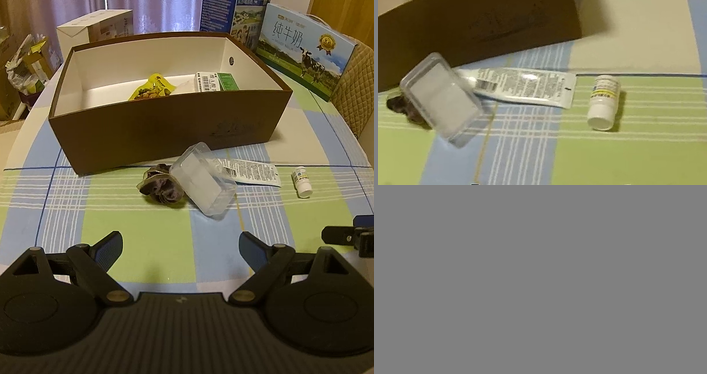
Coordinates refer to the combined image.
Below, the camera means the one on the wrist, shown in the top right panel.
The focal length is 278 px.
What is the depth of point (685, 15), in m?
0.30
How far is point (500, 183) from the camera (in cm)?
25.5
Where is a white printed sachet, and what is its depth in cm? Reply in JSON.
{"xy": [529, 86], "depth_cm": 29.6}
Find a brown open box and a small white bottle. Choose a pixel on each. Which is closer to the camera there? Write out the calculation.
Brown open box: at (462, 23), depth ≈ 28.0 cm
Small white bottle: at (605, 102), depth ≈ 24.3 cm
Compare the depths: 24.3 < 28.0
Answer: small white bottle
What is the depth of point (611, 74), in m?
0.28
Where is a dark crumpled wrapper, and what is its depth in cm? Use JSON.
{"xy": [401, 104], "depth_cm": 28.1}
